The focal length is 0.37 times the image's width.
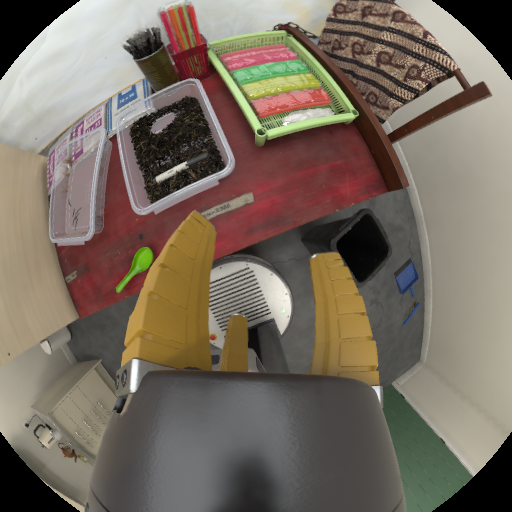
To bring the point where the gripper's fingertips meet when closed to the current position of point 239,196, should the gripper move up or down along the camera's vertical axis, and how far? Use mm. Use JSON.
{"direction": "up", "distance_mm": 141}

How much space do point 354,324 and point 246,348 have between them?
78 mm

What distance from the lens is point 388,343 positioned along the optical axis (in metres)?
1.325

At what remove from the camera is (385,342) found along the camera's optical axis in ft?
4.330

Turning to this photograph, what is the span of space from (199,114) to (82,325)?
1991 millimetres

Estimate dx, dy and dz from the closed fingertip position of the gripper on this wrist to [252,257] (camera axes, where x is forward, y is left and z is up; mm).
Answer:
(841, 17, 7)

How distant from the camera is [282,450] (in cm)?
1.6

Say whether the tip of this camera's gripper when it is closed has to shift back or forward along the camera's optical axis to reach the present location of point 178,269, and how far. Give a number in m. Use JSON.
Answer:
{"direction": "back", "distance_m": 0.070}

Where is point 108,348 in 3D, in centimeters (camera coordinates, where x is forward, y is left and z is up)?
(118.5, 134.9, -84.6)

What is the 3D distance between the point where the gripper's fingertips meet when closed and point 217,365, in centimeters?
25.5

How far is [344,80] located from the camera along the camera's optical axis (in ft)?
0.949

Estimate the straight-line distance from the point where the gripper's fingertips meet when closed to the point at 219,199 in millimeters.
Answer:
288

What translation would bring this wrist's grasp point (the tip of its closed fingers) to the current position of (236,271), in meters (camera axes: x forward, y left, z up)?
(0.773, 0.094, -0.061)

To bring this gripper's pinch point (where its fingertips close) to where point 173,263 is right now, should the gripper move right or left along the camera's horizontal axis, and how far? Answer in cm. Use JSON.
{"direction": "left", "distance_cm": 2.9}

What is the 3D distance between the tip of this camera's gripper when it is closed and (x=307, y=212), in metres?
0.302

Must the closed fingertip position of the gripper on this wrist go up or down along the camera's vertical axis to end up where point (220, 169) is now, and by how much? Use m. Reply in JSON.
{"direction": "up", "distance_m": 0.196}

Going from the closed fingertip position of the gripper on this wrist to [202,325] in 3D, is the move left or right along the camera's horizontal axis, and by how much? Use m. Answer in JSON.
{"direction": "left", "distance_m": 0.017}

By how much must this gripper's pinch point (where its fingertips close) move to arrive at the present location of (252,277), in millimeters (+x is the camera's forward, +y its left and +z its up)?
(781, 16, -91)

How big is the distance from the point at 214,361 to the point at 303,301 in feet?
3.255

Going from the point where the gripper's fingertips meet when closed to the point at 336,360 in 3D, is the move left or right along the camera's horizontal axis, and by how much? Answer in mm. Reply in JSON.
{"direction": "right", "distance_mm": 31}
